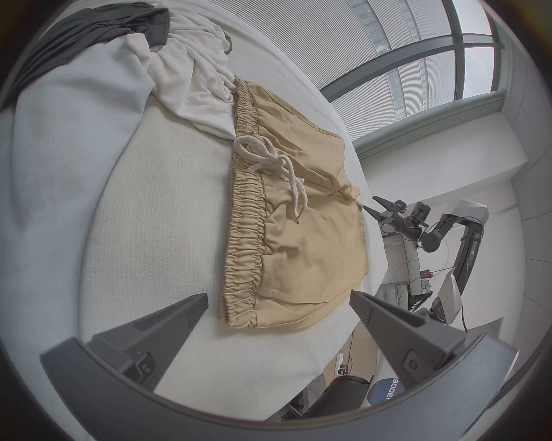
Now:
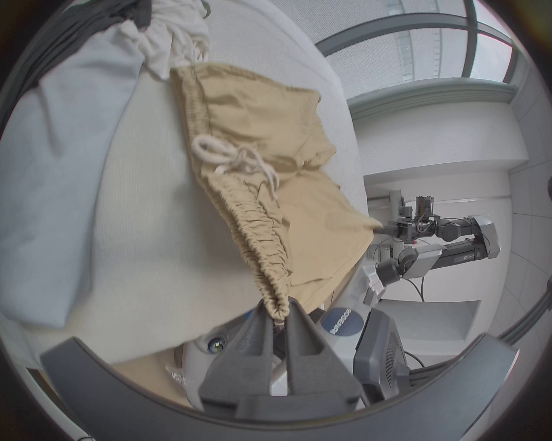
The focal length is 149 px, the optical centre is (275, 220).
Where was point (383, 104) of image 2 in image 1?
[387, 142]
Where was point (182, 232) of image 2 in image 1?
[216, 348]
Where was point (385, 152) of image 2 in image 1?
[393, 188]
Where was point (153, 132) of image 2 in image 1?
[164, 197]
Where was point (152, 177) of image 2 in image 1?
[165, 274]
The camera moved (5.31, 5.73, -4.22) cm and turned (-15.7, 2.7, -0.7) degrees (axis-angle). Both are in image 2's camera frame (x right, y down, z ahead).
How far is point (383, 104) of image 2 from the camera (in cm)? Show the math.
In image 1: (387, 142)
Lens distortion: too large to triangulate
Estimated depth ≈ 120.0 cm
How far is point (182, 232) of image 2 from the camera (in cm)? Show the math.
In image 1: (216, 348)
Lens distortion: too large to triangulate
Estimated depth ≈ 15.0 cm
